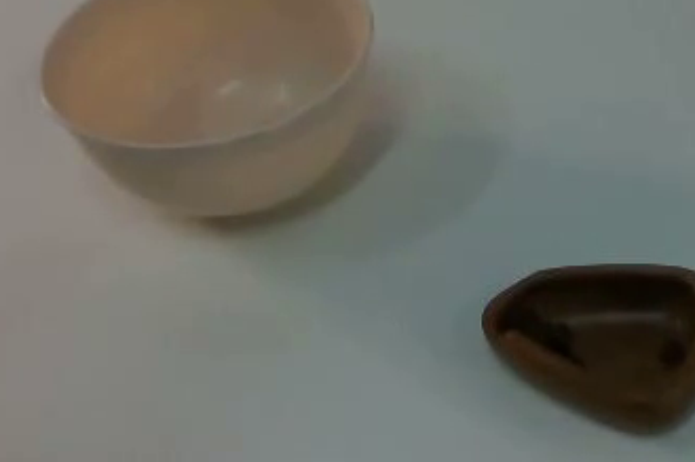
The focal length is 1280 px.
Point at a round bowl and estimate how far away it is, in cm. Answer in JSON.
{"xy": [205, 79], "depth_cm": 63.0}
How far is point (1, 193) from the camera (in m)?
0.612
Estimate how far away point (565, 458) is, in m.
0.483
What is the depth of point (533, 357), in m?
0.494
